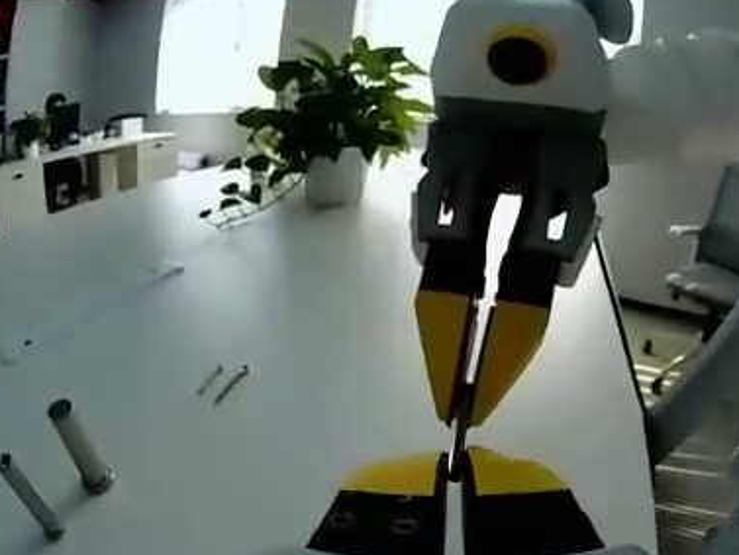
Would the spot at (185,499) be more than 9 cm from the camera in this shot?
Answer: yes
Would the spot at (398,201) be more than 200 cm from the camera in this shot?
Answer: no
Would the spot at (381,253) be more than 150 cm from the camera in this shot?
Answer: no
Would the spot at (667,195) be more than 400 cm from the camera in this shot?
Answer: no
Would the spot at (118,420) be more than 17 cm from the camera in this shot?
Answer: yes
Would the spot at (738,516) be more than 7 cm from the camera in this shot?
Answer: yes
